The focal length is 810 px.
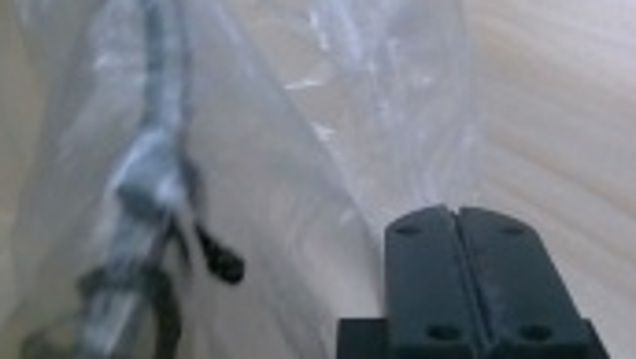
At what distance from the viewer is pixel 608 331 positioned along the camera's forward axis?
21.2cm

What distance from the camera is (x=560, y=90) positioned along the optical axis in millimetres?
276

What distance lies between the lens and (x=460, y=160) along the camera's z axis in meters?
0.27

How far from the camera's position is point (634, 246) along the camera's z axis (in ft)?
0.74

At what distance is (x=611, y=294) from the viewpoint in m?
0.22

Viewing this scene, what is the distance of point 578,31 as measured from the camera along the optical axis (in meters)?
0.29

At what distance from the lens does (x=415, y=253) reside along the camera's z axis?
0.10 m

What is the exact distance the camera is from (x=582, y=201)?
9.56 inches
